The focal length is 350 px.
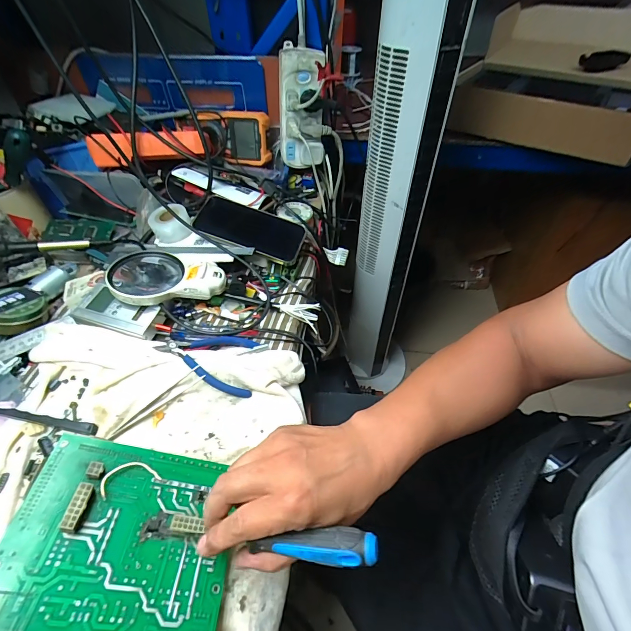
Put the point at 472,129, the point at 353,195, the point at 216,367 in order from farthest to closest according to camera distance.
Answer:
1. the point at 353,195
2. the point at 472,129
3. the point at 216,367

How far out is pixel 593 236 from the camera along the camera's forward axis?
3.568ft

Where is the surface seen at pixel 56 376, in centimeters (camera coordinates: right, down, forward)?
(-30.1, 7.1, 40.4)

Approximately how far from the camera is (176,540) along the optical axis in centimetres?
27.7

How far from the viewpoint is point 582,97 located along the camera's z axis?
0.718 metres

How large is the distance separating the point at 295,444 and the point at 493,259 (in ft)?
4.455

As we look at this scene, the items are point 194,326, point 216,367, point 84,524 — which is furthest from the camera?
point 194,326

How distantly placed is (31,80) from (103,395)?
0.573 meters

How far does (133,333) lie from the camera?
42.6 cm

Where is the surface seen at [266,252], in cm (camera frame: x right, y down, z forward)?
(-7.1, -9.1, 49.9)

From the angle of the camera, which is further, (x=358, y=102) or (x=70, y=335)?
(x=358, y=102)

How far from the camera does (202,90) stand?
579 millimetres

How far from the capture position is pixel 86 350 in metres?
0.419

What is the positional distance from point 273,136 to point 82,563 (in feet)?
2.079

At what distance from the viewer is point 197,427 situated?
366 millimetres

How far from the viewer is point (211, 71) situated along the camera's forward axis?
545mm

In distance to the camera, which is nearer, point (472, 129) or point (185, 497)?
point (185, 497)

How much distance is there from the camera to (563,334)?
302 mm

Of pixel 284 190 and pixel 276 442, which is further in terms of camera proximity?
pixel 284 190

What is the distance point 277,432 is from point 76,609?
17.1cm

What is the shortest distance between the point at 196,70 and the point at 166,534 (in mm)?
623

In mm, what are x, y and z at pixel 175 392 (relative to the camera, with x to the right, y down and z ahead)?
(-152, 84, 379)

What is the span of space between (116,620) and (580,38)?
4.347ft
